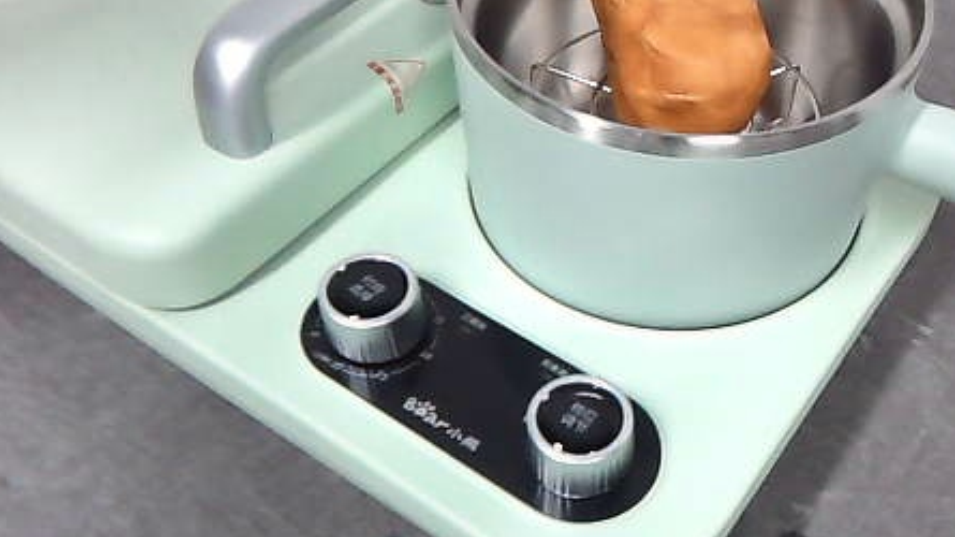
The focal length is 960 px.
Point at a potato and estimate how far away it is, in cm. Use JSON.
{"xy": [677, 22], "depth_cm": 31.4}
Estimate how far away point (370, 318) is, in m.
0.31
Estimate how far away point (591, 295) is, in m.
0.33
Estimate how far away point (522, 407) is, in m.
0.32
